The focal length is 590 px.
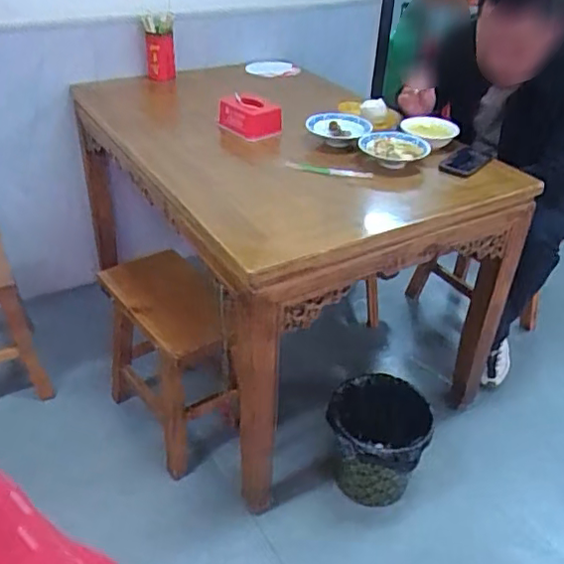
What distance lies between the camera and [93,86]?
1690mm

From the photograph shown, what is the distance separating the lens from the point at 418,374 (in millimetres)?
2002

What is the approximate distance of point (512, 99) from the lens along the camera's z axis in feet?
5.965

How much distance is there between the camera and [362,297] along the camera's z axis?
82.30 inches

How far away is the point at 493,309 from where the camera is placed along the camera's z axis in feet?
5.517

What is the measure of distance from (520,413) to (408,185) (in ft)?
3.014

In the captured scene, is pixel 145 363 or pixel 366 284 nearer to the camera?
pixel 145 363

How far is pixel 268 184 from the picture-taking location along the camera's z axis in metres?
1.349

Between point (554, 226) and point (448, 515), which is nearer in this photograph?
point (448, 515)

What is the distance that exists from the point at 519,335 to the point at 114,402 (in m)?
1.383

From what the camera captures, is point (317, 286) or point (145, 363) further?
point (145, 363)

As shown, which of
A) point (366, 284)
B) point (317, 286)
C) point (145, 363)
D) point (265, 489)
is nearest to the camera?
point (317, 286)

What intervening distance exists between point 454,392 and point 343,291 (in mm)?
771

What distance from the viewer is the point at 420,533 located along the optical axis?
1.437 meters

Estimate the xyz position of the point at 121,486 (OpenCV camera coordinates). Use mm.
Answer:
(-431, 548, 1594)

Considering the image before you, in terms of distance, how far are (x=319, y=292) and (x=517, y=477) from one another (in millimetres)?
902

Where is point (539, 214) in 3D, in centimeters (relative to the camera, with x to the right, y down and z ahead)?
(68.3, -17.8, 157.3)

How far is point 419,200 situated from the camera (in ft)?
4.223

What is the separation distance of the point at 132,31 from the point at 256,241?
0.885m

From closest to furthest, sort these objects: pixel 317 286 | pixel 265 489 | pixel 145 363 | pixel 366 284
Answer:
pixel 317 286
pixel 265 489
pixel 145 363
pixel 366 284

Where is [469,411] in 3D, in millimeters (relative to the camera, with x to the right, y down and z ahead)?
(556, 385, 1761)

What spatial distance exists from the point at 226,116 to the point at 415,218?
0.590 metres

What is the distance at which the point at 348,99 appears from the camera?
161.9cm
